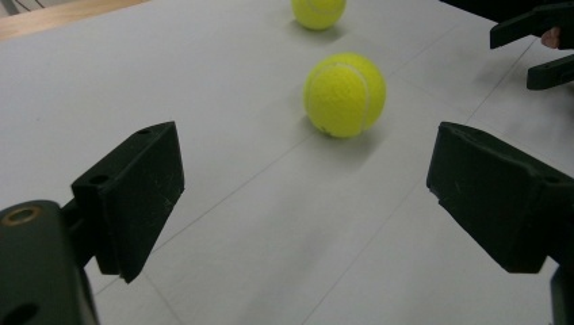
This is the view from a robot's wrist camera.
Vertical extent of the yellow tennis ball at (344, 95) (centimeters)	6.4
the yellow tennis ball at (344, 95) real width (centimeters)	6.2
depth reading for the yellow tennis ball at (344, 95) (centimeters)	21.1
